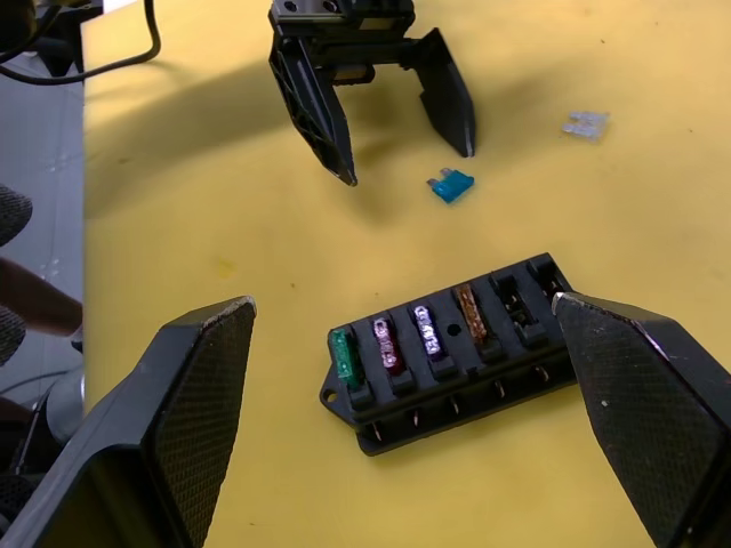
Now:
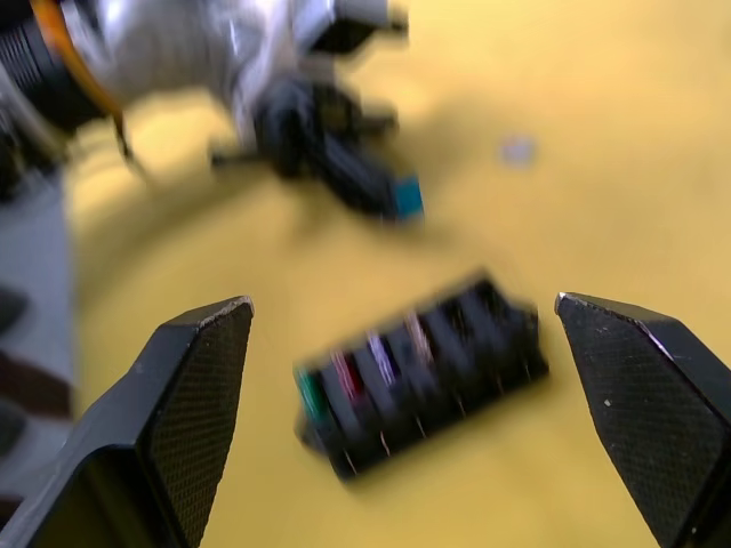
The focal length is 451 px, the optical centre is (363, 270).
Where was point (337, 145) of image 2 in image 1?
moved
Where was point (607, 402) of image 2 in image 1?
on the gripper
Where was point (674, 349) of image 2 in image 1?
on the gripper
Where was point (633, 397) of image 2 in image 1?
on the gripper
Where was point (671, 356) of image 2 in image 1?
on the gripper
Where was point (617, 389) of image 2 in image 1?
on the gripper
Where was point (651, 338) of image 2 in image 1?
on the gripper
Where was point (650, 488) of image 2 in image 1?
on the gripper
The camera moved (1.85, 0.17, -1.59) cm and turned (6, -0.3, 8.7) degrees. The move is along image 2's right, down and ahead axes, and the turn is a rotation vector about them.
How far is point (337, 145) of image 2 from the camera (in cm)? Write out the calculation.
In image 1: it moved, so can't triangulate
Depth by eye ≈ 23.4 cm
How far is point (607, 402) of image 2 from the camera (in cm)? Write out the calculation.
In image 1: it moves with the camera, so can't triangulate
Depth by eye ≈ 8.5 cm
